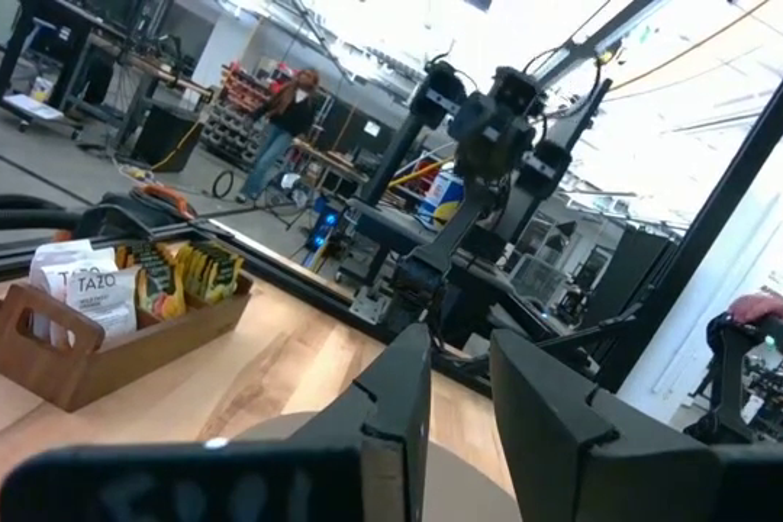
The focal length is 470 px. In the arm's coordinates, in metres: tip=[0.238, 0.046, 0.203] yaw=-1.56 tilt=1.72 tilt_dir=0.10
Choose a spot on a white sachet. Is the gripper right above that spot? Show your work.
White sachet: pixel (102, 292)
Spot straight below the gripper: below the picture
Error right in the picture: about -0.209 m
Error up in the picture: about 0.251 m
Picture right, in the arm's axes = (cos(yaw), sin(yaw)) = (cos(-1.56), sin(-1.56)) = (0.011, -1.000)
Picture up, in the arm's axes = (-sin(yaw), cos(yaw)) = (1.000, 0.011)
Move = error right * picture right + error up * picture up = -0.209 * (0.011, -1.000) + 0.251 * (1.000, 0.011) = (0.249, 0.212) m
Target = tip + move = (0.238, 0.046) + (0.249, 0.212) = (0.487, 0.258) m
Length of the move = sqrt(0.249^2 + 0.212^2) = 0.327 m
Lined up (within 0.02 m)? 0.327 >= 0.02, so no
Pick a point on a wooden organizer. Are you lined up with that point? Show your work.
Wooden organizer: pixel (76, 374)
Spot straight below the gripper: below the picture
Error right in the picture: about -0.179 m
Error up in the picture: about 0.205 m
Picture right, in the arm's axes = (cos(yaw), sin(yaw)) = (cos(-1.56), sin(-1.56)) = (0.011, -1.000)
Picture up, in the arm's axes = (-sin(yaw), cos(yaw)) = (1.000, 0.011)
Move = error right * picture right + error up * picture up = -0.179 * (0.011, -1.000) + 0.205 * (1.000, 0.011) = (0.203, 0.181) m
Target = tip + move = (0.238, 0.046) + (0.203, 0.181) = (0.441, 0.227) m
Length of the move = sqrt(0.203^2 + 0.181^2) = 0.272 m
Lined up (within 0.02 m)? 0.272 >= 0.02, so no
